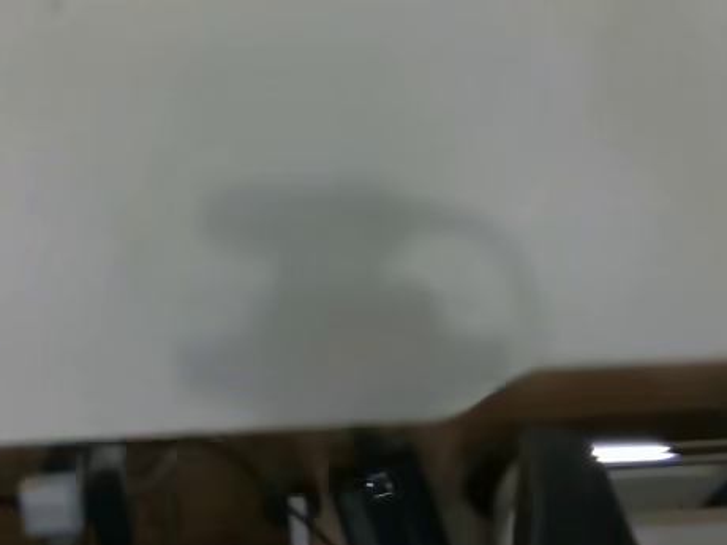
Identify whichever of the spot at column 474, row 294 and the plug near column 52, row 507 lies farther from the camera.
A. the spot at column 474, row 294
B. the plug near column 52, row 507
B

